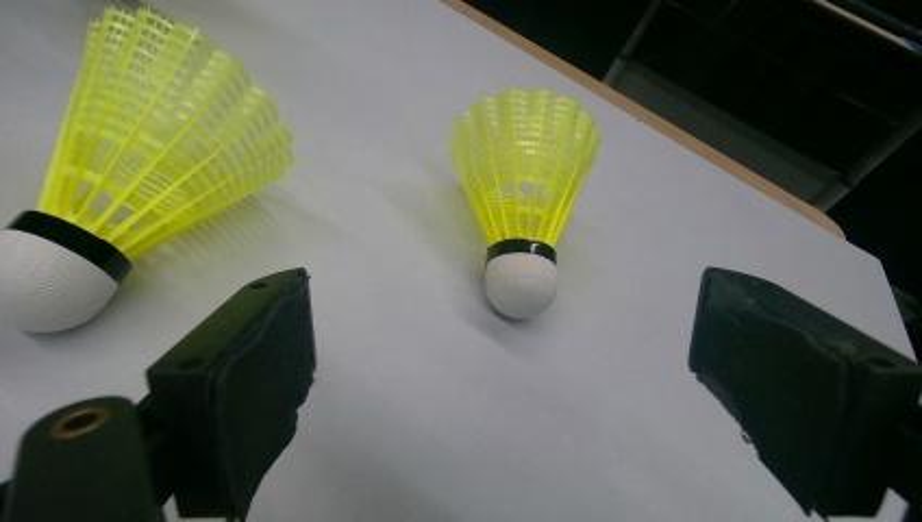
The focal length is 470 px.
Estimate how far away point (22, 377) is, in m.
0.113
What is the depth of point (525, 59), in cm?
37.2
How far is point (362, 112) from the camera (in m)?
0.242
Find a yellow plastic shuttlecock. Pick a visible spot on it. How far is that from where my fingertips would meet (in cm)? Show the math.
Where the fingertips would meet: pixel (497, 288), depth ≈ 11.2 cm
Yellow plastic shuttlecock: pixel (175, 140), depth ≈ 12.3 cm
Forward = object depth - fingertip depth = 12.3 - 11.2 = 1.1 cm
Right of the fingertips ≈ -8.3 cm
Down from the fingertips ≈ -3.8 cm
Straight-line distance = √(forward² + right² + down²) = √(1.1² + (-8.3)² + (-3.8)²) = 9.2 cm
